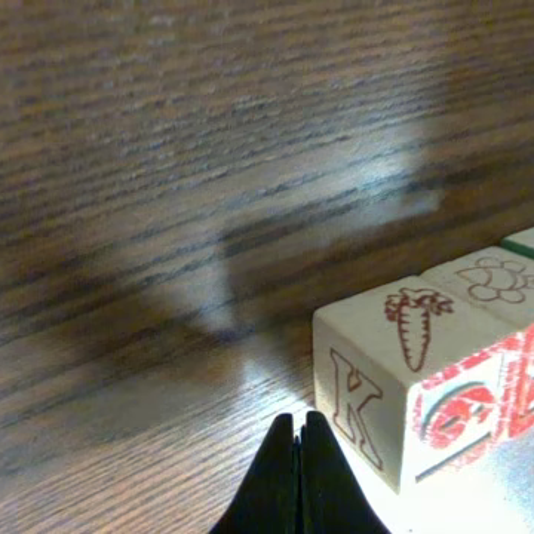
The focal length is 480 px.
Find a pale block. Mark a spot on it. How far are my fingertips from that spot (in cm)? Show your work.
Where the fingertips would meet: pixel (298, 438), depth ≈ 9.5 cm
Pale block: pixel (416, 355), depth ≈ 9.1 cm
Ahead = object depth − fingertip depth = 9.1 − 9.5 = -0.4 cm
Right of the fingertips ≈ 2.2 cm
Down from the fingertips ≈ -1.7 cm
Total distance = √(ahead² + right² + down²) = √((-0.4)² + 2.2² + (-1.7)²) = 2.8 cm
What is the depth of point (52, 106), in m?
0.069
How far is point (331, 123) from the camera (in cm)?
9.4
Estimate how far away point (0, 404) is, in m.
0.079
